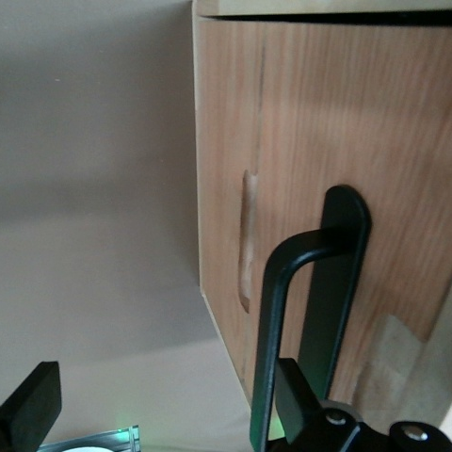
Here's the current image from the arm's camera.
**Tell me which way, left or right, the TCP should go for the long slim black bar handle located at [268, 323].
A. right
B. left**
A

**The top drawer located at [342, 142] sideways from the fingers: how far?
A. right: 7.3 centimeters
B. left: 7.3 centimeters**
A

